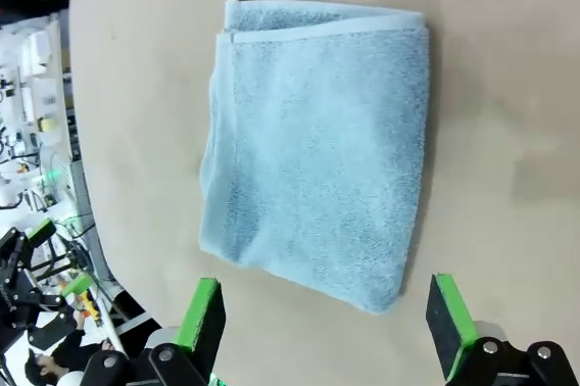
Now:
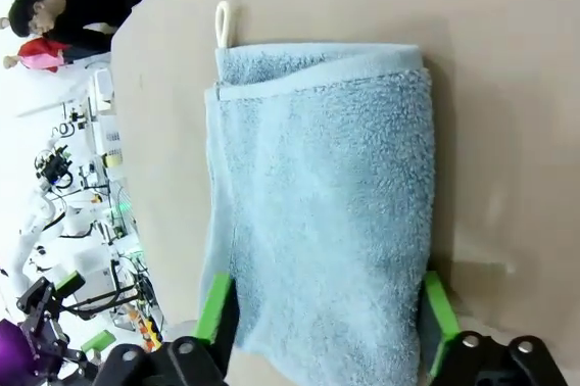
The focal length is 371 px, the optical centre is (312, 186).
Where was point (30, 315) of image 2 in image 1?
[1, 267]
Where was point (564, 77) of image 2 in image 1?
[515, 41]
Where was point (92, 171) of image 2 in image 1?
[19, 139]
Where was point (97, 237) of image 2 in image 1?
[24, 209]
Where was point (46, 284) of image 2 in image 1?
[17, 234]
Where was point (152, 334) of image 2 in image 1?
[87, 303]
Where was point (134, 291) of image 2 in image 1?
[66, 260]
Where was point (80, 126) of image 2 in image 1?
[8, 93]
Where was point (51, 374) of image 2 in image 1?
[29, 324]
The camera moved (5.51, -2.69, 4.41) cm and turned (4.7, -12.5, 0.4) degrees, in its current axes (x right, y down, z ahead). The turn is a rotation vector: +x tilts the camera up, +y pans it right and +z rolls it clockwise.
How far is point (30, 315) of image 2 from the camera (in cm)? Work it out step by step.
In image 1: (1, 267)
Lens distortion: too large to triangulate
Depth by eye ≈ 34.4 cm
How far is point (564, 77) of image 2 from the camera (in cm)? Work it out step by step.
In image 1: (515, 41)
Lens distortion: too large to triangulate
Depth by eye ≈ 8.7 cm
